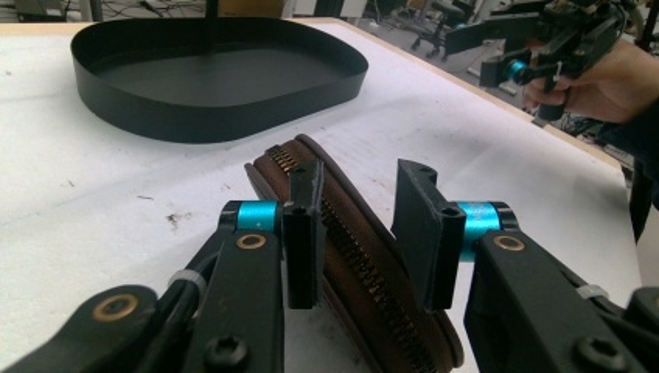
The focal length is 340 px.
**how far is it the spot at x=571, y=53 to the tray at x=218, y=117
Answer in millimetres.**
Around 276 mm.

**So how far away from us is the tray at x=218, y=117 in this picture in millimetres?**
Around 235 mm.

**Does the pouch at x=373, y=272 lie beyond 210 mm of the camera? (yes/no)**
No.

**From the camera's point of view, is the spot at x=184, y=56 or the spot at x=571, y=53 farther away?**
The spot at x=184, y=56.

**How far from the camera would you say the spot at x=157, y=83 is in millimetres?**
Around 285 mm.

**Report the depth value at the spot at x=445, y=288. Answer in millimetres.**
Around 86 mm.

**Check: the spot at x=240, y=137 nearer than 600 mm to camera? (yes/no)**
Yes.

